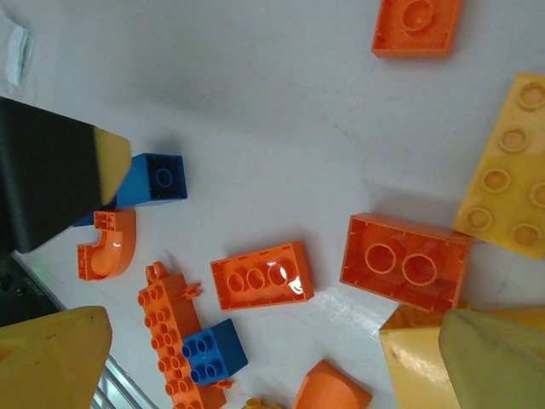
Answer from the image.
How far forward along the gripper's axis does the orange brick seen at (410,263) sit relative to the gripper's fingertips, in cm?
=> About 4.4cm.
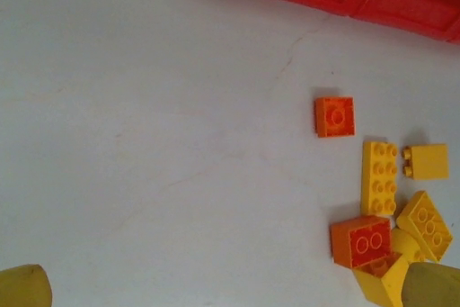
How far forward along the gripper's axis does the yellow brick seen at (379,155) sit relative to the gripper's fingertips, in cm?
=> About 20.0cm.
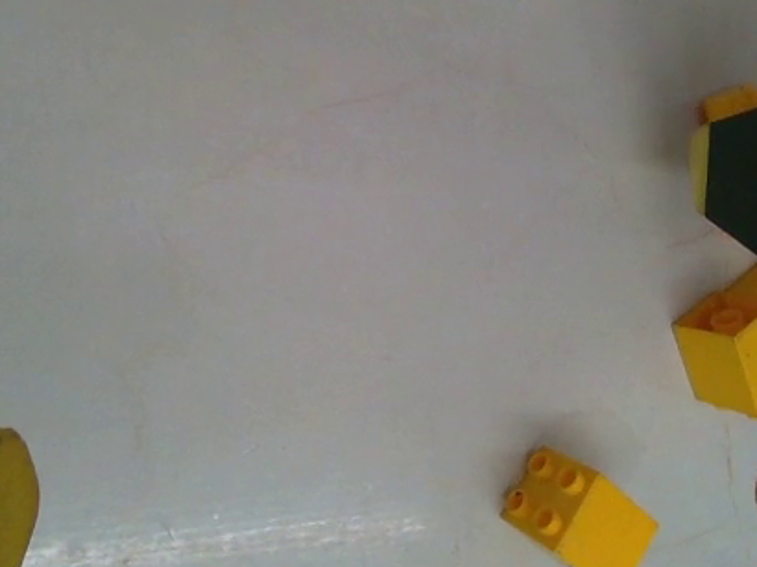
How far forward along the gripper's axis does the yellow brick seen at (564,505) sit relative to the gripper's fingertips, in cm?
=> About 11.1cm.
